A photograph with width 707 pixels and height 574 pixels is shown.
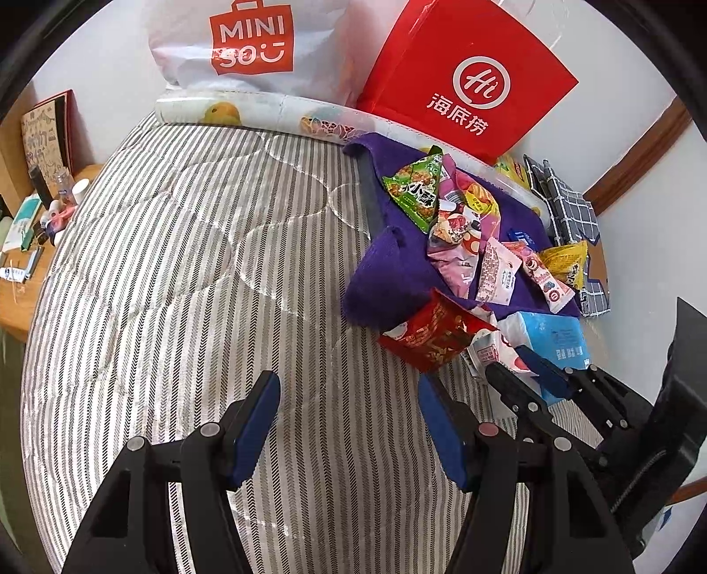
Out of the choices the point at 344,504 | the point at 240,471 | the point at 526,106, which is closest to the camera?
the point at 240,471

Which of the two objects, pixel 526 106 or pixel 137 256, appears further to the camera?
pixel 526 106

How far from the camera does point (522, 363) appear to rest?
0.541 ft

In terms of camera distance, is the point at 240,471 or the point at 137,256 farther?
the point at 137,256

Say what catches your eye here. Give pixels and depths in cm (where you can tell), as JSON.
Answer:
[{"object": "red packet", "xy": [435, 338], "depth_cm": 16.9}, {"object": "wooden side table", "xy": [22, 305]}, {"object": "blue tissue pack", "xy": [553, 336], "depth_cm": 19.5}, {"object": "white Miniso bag", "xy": [252, 44]}, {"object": "white-and-red packet", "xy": [495, 353], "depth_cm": 17.0}, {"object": "purple cloth", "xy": [398, 265], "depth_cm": 18.3}]

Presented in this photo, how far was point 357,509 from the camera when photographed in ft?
0.46

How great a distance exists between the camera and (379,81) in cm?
26.3

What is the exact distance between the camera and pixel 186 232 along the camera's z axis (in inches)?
6.99

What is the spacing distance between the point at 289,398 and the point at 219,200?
0.17 m

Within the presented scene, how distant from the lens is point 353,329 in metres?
0.20

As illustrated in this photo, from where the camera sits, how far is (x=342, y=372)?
0.588 ft

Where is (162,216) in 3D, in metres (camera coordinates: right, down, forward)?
(-0.151, -0.074, 0.173)

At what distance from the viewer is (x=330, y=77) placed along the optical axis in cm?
22.7

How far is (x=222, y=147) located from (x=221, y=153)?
0.01 metres

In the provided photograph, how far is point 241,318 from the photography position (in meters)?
0.17

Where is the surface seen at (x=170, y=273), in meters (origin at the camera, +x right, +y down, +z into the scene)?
(-0.125, -0.023, 0.161)

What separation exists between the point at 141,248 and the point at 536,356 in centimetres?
30.4

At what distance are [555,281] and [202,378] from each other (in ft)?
1.20
